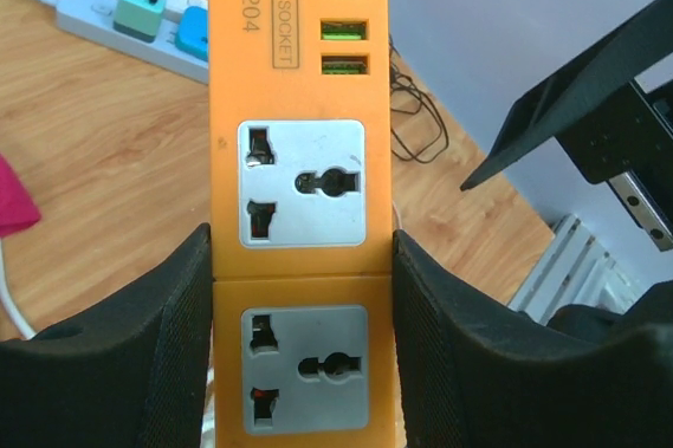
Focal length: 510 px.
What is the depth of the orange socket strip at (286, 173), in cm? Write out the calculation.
Actual size ≈ 4.7 cm
Opposite edges: (210, 175), (389, 172)
Apparent size = sqrt((389 - 210)^2 + (175 - 172)^2) = 179 px
Distance from the camera = focal length * actual size / apparent size = 510 * 4.7 / 179 = 13.4 cm
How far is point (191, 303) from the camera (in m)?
0.100
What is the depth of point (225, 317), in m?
0.129
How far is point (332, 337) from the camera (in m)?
0.132
